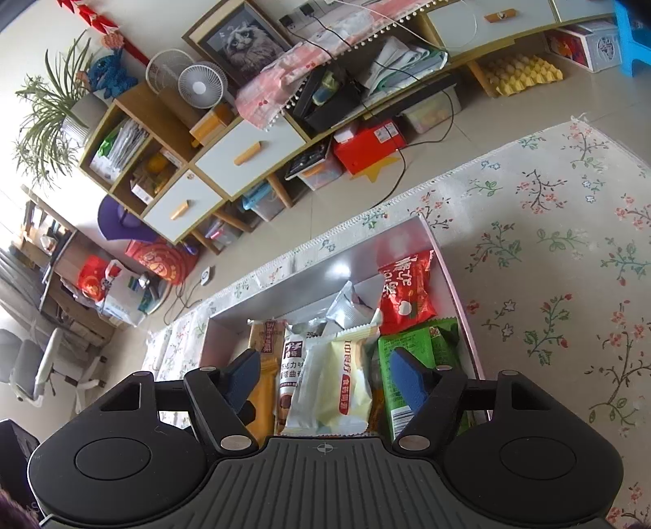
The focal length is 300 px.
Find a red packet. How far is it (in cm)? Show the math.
Location: (405, 305)
Edges: (382, 293), (428, 291)
Apparent span = √((428 - 382)² + (293 - 291)²) = 46 px
Real span ≈ 3.3 cm
Depth = focal length · real span / apparent span = 300 · 3.3 / 46 = 21.5 cm
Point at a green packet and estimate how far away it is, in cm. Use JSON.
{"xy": [432, 340], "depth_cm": 16.4}
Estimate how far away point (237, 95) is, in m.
0.847
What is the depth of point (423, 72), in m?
0.685
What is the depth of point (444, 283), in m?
0.218
